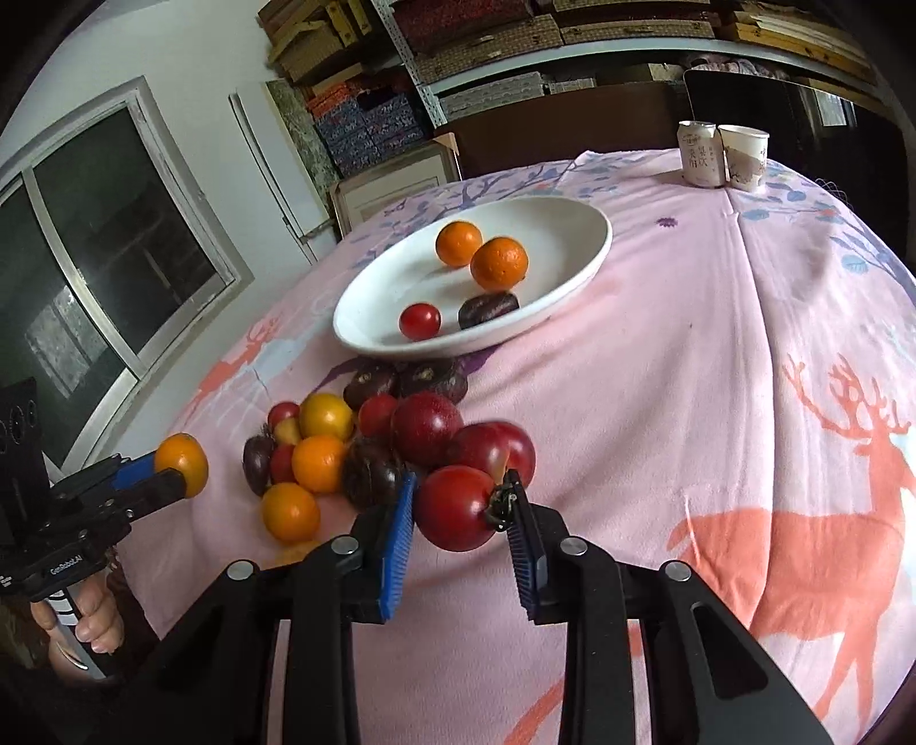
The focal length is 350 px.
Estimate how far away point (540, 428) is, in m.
0.18
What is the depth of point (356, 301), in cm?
33.5
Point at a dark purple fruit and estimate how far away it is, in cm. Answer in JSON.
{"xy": [440, 376], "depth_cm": 20.8}
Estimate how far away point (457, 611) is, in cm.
12.5
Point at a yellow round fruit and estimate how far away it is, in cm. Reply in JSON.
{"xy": [322, 412], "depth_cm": 21.1}
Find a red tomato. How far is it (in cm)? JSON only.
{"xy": [421, 319], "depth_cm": 24.9}
